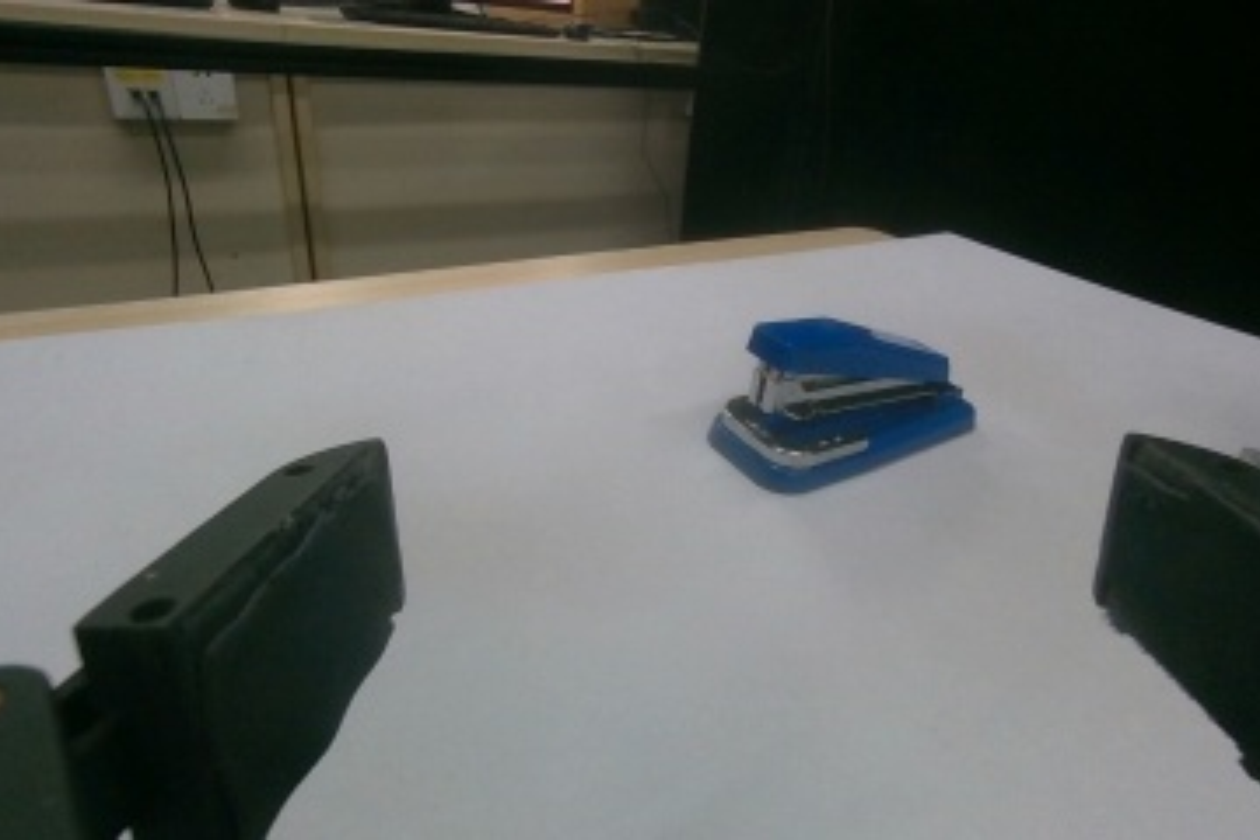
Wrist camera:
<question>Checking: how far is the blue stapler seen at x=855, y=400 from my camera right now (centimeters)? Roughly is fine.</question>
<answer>Roughly 34 cm</answer>
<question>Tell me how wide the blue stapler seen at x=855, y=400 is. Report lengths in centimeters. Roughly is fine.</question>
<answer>Roughly 7 cm</answer>
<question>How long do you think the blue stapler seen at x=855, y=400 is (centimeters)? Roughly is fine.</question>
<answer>Roughly 11 cm</answer>
